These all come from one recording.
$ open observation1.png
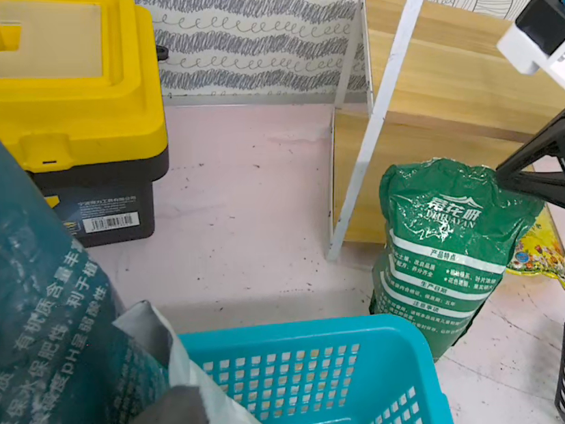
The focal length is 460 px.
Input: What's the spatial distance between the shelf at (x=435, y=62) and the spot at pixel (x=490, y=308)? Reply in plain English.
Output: The distance separating the shelf at (x=435, y=62) and the spot at pixel (x=490, y=308) is roughly 27.2 centimeters.
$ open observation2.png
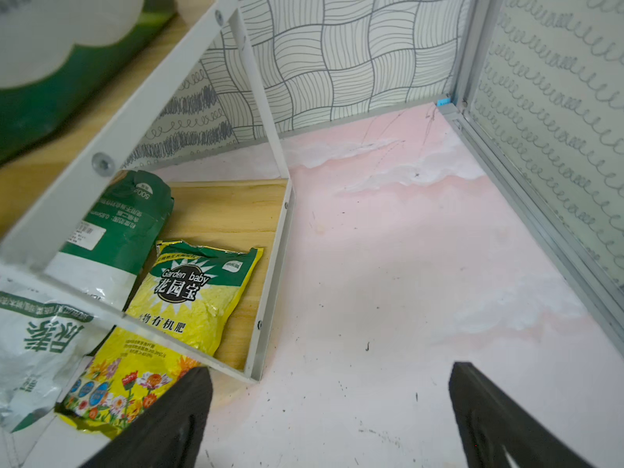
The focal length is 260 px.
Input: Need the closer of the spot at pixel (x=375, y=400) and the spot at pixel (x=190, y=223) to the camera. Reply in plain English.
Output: Weighing the spot at pixel (x=375, y=400) against the spot at pixel (x=190, y=223) for camera distance, the nearer is the spot at pixel (x=375, y=400).
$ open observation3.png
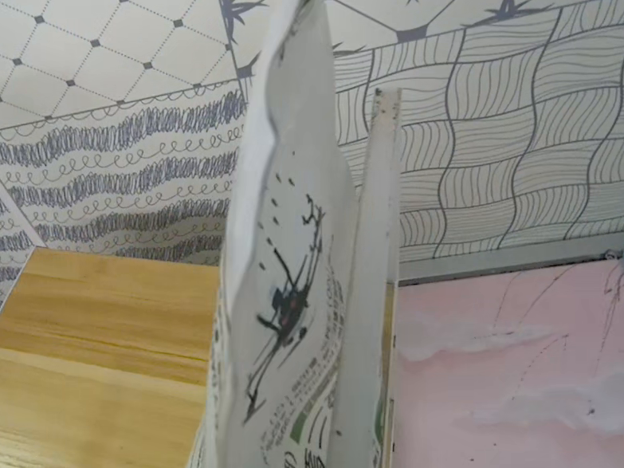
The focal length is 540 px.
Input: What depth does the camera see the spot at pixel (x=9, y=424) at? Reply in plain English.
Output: Looking through the camera, the spot at pixel (x=9, y=424) is about 33.1 centimeters away.
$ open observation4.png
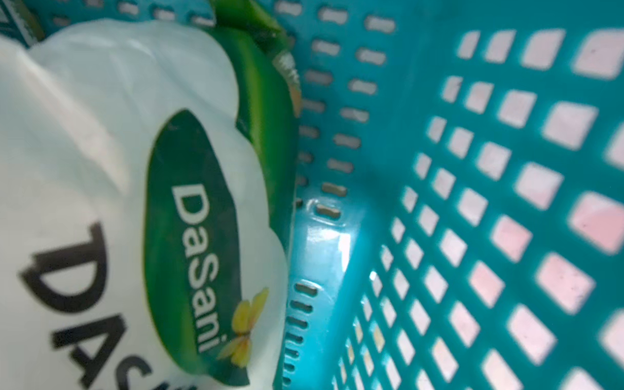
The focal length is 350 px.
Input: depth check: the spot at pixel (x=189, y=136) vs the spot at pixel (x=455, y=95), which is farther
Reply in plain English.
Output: Of the spot at pixel (x=189, y=136) and the spot at pixel (x=455, y=95), the more remote from the camera is the spot at pixel (x=455, y=95).
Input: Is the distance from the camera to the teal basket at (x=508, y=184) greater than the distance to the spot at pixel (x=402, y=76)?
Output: no
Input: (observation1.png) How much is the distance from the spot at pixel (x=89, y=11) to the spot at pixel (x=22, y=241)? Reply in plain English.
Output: The vector from the spot at pixel (x=89, y=11) to the spot at pixel (x=22, y=241) has a length of 31.2 centimeters.
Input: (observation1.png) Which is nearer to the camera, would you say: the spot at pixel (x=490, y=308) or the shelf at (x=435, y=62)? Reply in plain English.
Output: Looking at the spot at pixel (x=490, y=308) and the shelf at (x=435, y=62), what sits nearer the lens is the shelf at (x=435, y=62).
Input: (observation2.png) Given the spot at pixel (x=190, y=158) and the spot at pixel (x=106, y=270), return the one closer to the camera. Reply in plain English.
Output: Of the spot at pixel (x=190, y=158) and the spot at pixel (x=106, y=270), nearest the camera position is the spot at pixel (x=106, y=270).
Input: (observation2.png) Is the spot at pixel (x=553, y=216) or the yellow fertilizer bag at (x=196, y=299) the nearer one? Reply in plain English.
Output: Comparing the spot at pixel (x=553, y=216) and the yellow fertilizer bag at (x=196, y=299), the smaller distance from the camera belongs to the yellow fertilizer bag at (x=196, y=299).
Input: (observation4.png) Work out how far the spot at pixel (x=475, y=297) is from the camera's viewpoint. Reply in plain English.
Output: The camera is separated from the spot at pixel (x=475, y=297) by 8.2 centimeters.
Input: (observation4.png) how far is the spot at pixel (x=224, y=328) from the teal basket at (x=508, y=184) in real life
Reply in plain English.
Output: As the crow flies, the teal basket at (x=508, y=184) to the spot at pixel (x=224, y=328) is 6.9 centimeters.
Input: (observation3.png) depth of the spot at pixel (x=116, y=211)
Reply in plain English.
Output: The camera depth at the spot at pixel (x=116, y=211) is 52.9 centimeters.
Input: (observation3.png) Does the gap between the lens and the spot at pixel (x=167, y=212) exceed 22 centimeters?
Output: yes
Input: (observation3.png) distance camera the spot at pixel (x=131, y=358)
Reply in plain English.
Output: Looking through the camera, the spot at pixel (x=131, y=358) is about 35.2 centimeters away.
